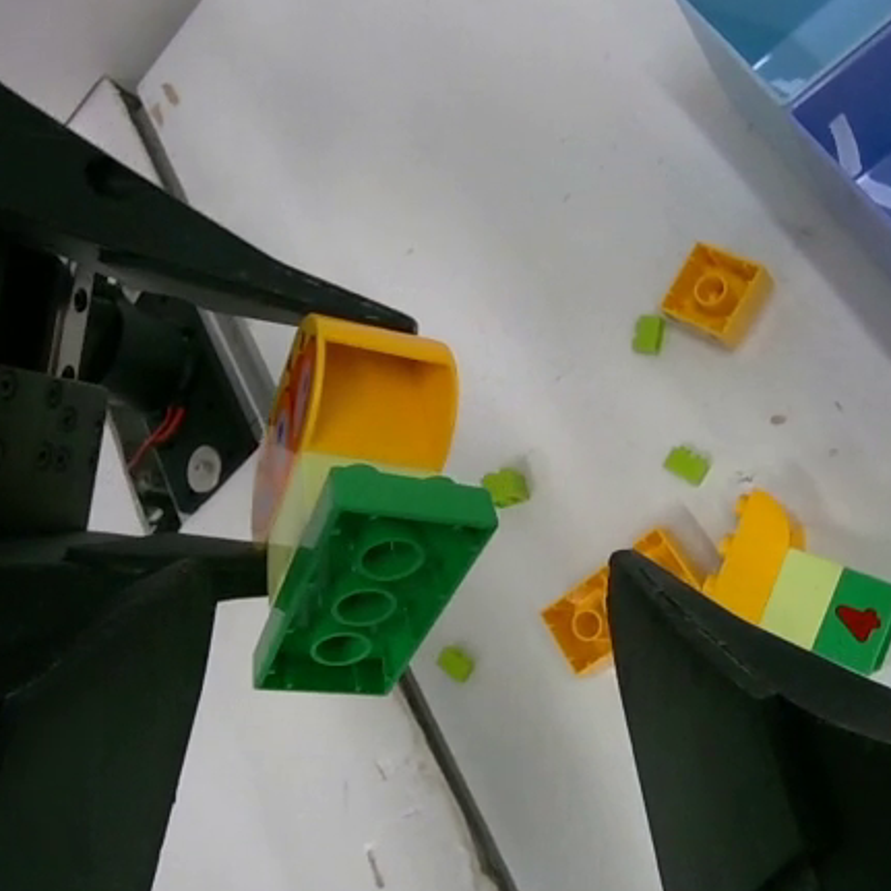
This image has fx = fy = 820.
Would a small rightward shift of the gripper, as seen by the wrist camera, take it toward or away from the red heart at (858, 623)? -> toward
With a left-right mirroring error, which side of the gripper would the red heart at (858, 623) show up on in the camera image, left or right? -> left
